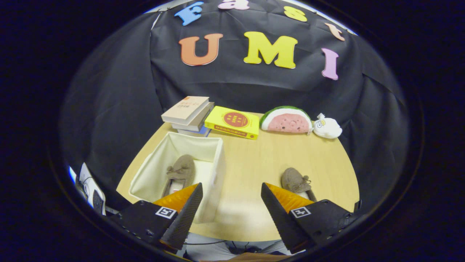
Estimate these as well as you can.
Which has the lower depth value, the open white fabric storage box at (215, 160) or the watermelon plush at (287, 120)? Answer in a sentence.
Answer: Between the watermelon plush at (287, 120) and the open white fabric storage box at (215, 160), the nearer to the camera turns out to be the open white fabric storage box.
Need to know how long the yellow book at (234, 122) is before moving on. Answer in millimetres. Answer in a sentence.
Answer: The actual length of the yellow book at (234, 122) is close to 266 mm.
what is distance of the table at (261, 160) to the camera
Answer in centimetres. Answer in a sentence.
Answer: From where the picture was taken, the table at (261, 160) is about 46.5 cm away.
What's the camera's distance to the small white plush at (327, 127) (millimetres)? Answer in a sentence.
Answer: The range from the camera to the small white plush at (327, 127) is 533 mm.
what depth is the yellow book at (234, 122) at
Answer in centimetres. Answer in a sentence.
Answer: Along the camera's viewing axis, the yellow book at (234, 122) is 58.8 cm out.
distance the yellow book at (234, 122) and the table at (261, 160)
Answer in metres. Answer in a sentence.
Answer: The vector from the yellow book at (234, 122) to the table at (261, 160) has a length of 0.255 m.
